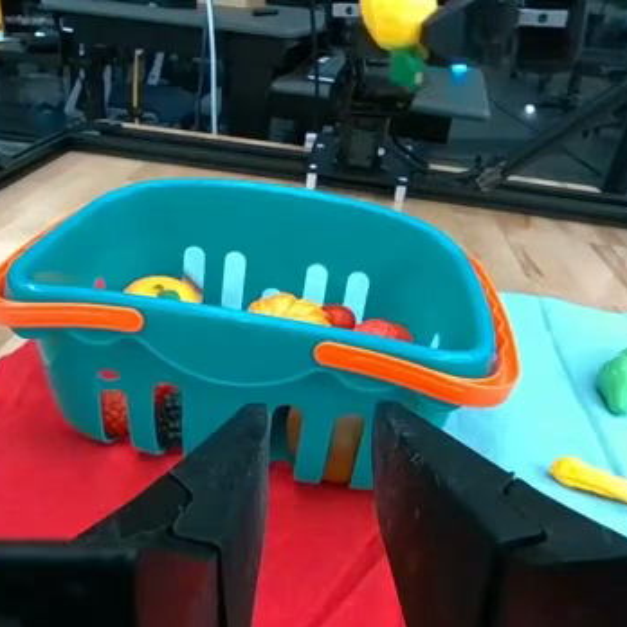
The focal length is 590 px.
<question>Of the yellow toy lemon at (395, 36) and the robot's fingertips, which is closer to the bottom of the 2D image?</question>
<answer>The robot's fingertips.</answer>
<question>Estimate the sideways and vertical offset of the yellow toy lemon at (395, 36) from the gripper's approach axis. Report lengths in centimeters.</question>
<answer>6.8cm right, then 10.5cm up.</answer>
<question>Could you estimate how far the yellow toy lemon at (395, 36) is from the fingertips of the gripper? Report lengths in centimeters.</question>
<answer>33.6cm.</answer>
